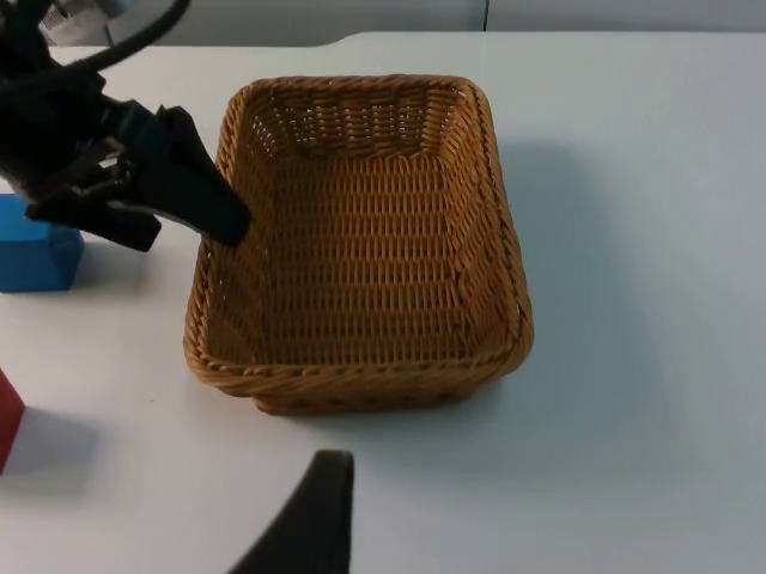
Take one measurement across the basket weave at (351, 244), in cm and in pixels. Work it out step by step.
Physical span ~ 19.6 cm
Edge pixels: (200, 248), (516, 241)
Apparent span = sqrt((516 - 200)**2 + (248 - 241)**2) = 316 px
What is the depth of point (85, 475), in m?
0.43
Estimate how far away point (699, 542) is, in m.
0.40
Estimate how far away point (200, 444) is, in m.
0.44
